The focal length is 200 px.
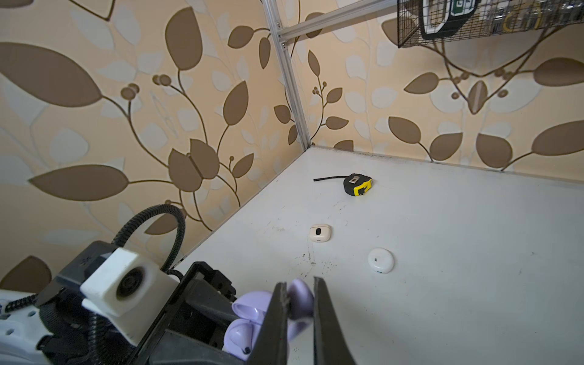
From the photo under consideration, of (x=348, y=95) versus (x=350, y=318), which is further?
(x=348, y=95)

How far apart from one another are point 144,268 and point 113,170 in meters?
0.466

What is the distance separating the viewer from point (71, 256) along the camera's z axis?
0.468 meters

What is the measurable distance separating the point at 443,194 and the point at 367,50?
1.408 feet

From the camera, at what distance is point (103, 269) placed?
0.142 metres

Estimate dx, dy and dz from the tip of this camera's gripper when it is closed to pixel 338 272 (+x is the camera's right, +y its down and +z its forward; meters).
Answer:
(0.088, 0.136, 0.339)

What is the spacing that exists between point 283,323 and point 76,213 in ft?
2.058

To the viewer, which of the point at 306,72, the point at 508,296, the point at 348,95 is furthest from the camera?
the point at 306,72

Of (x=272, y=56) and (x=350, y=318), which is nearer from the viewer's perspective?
(x=350, y=318)

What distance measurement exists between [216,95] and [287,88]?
31.2 centimetres

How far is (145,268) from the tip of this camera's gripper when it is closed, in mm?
141

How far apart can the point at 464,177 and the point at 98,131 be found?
2.953ft

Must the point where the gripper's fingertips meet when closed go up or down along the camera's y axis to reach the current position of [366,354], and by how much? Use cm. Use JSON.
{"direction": "down", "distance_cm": 20.6}

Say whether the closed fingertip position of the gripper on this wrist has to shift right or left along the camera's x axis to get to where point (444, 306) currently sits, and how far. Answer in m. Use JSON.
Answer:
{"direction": "right", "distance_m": 0.244}

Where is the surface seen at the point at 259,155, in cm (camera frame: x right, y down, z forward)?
(-14.5, -8.6, 80.4)

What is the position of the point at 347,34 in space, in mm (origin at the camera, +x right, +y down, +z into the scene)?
(153, -401, 611)

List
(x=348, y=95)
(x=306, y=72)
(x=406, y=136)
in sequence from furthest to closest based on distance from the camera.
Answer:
(x=306, y=72)
(x=348, y=95)
(x=406, y=136)

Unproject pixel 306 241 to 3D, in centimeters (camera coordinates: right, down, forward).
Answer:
(2.6, 14.9, 52.3)

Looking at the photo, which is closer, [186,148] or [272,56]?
[186,148]

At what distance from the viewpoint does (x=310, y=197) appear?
65.4 cm

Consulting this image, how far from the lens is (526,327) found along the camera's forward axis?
0.957ft

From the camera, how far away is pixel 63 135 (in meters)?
0.422

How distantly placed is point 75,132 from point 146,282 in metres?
0.471

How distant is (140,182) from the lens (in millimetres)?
536

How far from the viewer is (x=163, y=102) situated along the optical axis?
1.767 feet

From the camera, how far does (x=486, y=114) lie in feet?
1.647

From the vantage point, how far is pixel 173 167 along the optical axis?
585 millimetres
